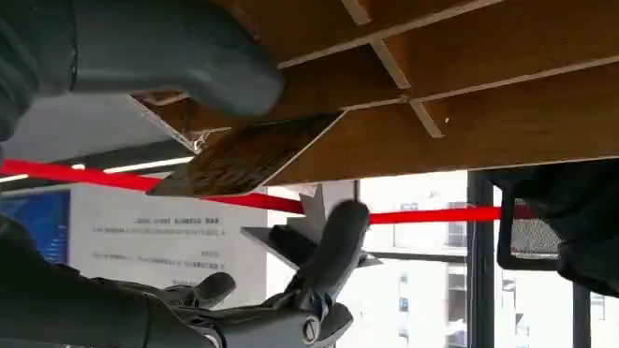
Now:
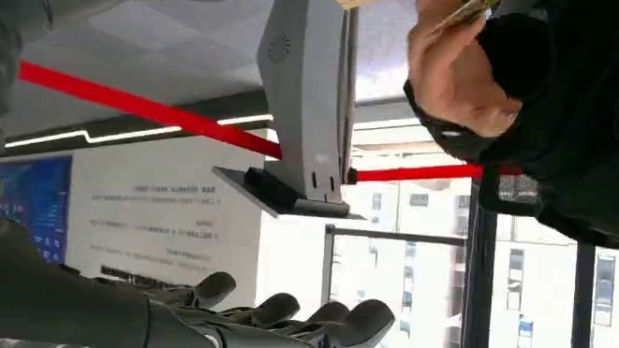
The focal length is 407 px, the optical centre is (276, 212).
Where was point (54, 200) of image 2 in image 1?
[54, 234]
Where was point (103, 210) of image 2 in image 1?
[105, 242]
